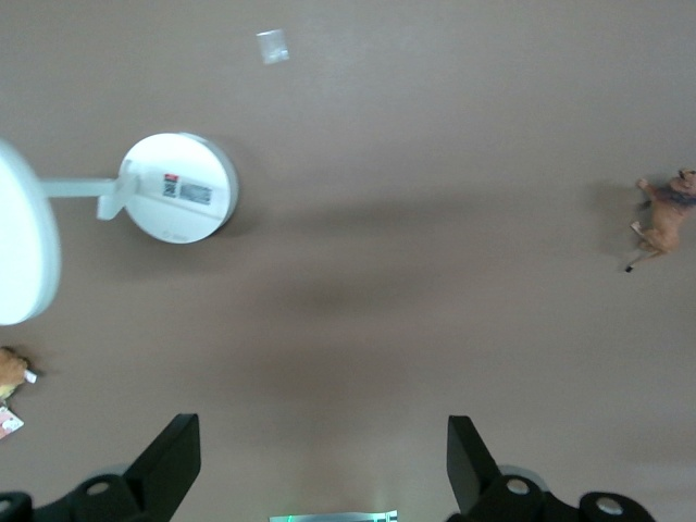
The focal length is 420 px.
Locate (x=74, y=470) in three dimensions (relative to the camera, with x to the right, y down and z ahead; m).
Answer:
(-0.403, 0.298, 0.607)

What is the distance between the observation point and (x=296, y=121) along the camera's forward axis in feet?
1.501

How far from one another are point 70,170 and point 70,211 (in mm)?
48

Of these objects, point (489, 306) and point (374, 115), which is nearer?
point (374, 115)

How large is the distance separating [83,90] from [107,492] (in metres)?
0.477

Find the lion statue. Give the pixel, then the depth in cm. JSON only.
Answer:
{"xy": [663, 213], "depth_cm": 45.3}

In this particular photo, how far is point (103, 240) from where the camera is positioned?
1.633ft

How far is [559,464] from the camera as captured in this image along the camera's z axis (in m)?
0.610

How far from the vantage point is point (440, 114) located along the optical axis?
457 millimetres

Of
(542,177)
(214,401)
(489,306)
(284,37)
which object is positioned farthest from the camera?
(214,401)

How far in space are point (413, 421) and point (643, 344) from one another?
1.047 feet

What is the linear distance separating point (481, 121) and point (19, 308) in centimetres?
44.0

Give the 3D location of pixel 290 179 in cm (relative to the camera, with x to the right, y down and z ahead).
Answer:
(-6.8, -9.7, 47.7)

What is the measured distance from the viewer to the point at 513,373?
56.0 cm

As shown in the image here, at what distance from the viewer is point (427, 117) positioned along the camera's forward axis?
45.7cm

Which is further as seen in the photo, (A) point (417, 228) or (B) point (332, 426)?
(B) point (332, 426)

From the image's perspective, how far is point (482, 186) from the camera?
0.481 metres

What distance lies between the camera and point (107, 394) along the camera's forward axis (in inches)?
22.28
